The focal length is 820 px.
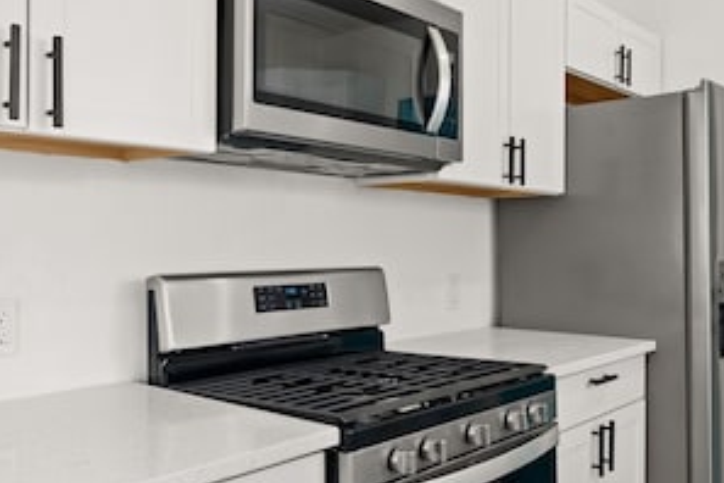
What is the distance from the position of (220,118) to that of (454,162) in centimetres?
71

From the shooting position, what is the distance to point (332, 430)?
57.6 inches

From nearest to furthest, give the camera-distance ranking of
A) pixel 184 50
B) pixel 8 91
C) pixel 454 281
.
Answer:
pixel 8 91, pixel 184 50, pixel 454 281

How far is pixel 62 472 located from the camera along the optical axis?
1202 mm

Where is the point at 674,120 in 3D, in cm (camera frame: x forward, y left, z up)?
(262, -102, 39)

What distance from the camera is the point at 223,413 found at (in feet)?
5.20

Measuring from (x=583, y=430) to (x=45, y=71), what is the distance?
1.69 m

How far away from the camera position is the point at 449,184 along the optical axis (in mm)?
2498

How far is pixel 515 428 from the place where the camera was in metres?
1.89

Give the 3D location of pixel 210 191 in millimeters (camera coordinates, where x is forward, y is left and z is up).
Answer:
(2099, 379, 126)

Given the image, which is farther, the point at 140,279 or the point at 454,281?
the point at 454,281

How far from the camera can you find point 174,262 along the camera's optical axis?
200 cm

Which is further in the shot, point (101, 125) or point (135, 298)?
point (135, 298)

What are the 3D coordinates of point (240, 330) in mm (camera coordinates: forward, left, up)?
(2003, 292, -216)

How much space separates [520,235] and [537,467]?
1.22 metres

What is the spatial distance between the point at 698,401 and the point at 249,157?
5.45ft

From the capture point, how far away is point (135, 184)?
1929 mm

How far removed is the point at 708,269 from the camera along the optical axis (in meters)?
2.58

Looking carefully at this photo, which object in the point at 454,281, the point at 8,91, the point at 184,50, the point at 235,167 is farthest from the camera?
the point at 454,281

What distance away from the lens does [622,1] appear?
3759mm

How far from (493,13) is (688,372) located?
1305 millimetres

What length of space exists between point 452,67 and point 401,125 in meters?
0.26
